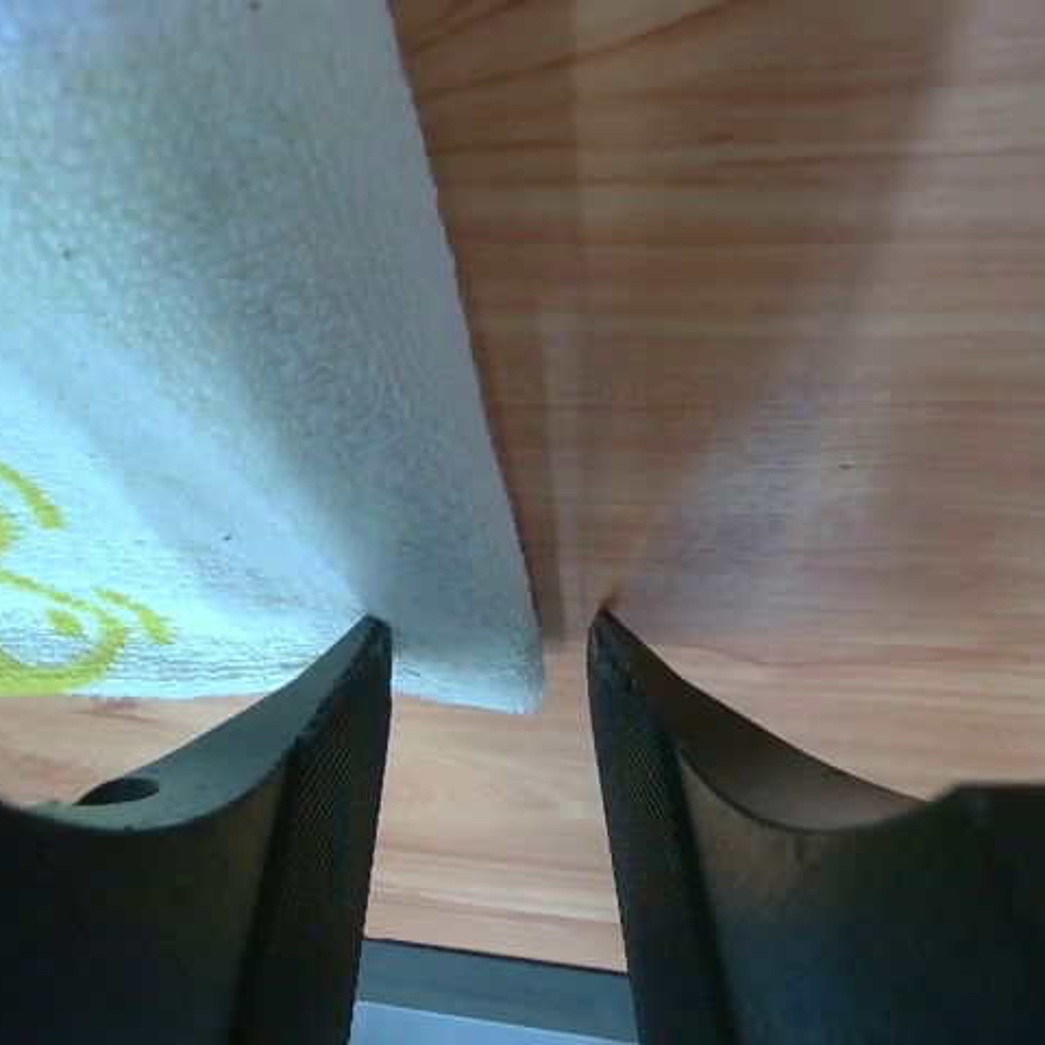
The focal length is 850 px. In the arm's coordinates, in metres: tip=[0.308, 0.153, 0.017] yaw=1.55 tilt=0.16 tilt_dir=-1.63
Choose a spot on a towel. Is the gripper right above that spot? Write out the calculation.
Towel: at (94, 327)
Spot straight below the gripper: (491, 633)
Gap right in the image ≈ -0.045 m
Gap up in the image ≈ 0.066 m
Image right, in the arm's axes = (cos(yaw), sin(yaw)) = (cos(1.55), sin(1.55)) = (0.021, 1.000)
Image up, in the arm's axes = (-sin(yaw), cos(yaw)) = (-1.000, 0.021)
Move = gap right * image right + gap up * image up = -0.045 * (0.021, 1.000) + 0.066 * (-1.000, 0.021) = (-0.067, -0.044) m
Target = tip + move = (0.308, 0.153) + (-0.067, -0.044) = (0.241, 0.109) m
Distance to move = sqrt((-0.067)^2 + (-0.044)^2) = 0.080 m
Lined up (within 0.02 m)? 0.080 >= 0.02, so no
